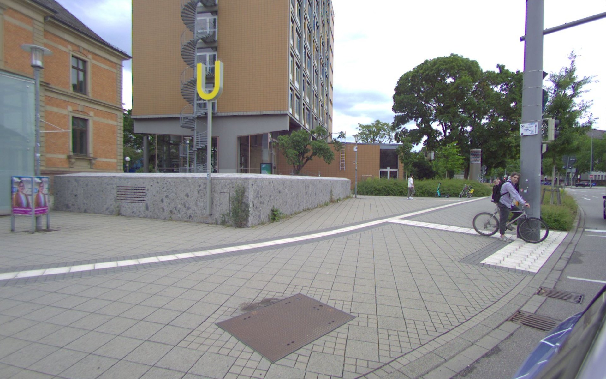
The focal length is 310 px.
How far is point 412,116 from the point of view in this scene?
55072mm

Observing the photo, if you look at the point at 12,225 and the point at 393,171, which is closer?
the point at 12,225

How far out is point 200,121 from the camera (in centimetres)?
3336

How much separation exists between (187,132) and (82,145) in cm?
1165

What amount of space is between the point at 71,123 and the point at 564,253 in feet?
88.0

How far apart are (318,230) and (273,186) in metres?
2.37

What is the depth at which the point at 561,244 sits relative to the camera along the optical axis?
7693 millimetres

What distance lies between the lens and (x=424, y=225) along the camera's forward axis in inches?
383

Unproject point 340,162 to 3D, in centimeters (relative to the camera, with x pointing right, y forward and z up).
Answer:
(460, 3437, 242)

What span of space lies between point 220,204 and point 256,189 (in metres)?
1.10

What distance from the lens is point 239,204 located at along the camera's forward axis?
8.54 metres

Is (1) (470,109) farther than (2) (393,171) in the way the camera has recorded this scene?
Yes

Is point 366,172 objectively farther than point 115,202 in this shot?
Yes

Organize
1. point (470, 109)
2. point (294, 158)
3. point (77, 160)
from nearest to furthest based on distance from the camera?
point (77, 160)
point (294, 158)
point (470, 109)

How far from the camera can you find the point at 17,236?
6.76m

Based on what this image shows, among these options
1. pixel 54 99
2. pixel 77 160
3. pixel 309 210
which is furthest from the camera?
pixel 77 160

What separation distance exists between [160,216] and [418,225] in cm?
800

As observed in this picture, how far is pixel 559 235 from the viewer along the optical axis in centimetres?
886

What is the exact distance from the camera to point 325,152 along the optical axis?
2953 centimetres

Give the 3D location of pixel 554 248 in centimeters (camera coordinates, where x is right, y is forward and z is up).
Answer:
(591, 725, -139)

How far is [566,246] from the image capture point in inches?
294

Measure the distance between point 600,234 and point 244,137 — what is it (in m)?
35.0

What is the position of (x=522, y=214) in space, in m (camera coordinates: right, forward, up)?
(5.74, 8.04, -0.72)
